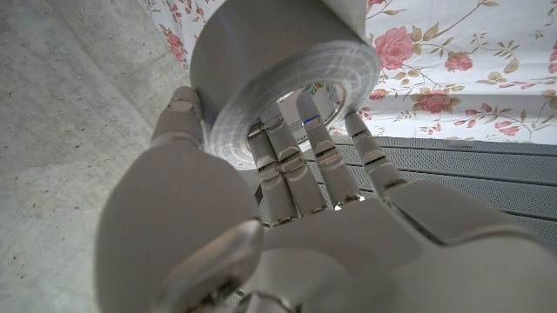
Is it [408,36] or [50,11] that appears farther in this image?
[50,11]

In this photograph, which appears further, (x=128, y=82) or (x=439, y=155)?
(x=439, y=155)

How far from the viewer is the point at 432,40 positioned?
1.222 ft

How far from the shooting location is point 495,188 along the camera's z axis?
84.5 centimetres

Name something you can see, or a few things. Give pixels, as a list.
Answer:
- duck tape [278,78]

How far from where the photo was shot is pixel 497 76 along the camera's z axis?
0.362 metres

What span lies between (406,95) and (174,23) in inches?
28.98

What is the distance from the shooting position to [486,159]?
83.3 centimetres

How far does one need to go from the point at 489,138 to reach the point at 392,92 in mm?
234

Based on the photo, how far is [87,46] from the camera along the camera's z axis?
62.6cm

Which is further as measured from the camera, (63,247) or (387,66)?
(63,247)

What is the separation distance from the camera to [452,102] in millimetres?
437

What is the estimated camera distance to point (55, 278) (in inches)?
23.24

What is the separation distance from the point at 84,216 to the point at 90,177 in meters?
0.121

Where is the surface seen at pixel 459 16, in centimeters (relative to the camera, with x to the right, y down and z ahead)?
(31.5, -24.1, 33.7)

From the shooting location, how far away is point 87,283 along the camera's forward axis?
0.659 meters

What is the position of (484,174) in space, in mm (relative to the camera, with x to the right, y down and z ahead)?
(901, 35, 846)

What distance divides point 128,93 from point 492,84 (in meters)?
1.050
